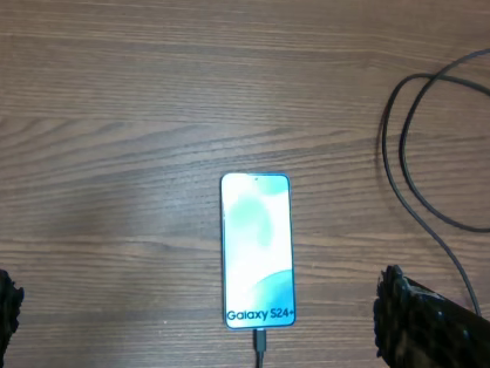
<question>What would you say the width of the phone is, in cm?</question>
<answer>~7.4cm</answer>
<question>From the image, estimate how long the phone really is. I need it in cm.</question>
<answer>~15.7cm</answer>
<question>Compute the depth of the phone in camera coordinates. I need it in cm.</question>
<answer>~40.6cm</answer>
